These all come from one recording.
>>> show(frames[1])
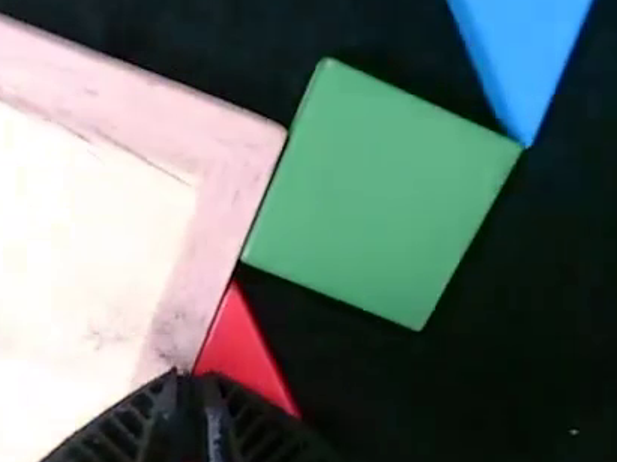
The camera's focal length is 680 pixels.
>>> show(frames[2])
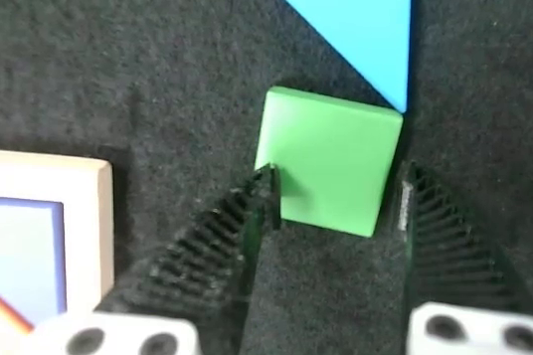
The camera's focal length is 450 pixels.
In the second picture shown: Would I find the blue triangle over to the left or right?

Right

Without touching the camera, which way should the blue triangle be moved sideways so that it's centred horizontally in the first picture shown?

Left

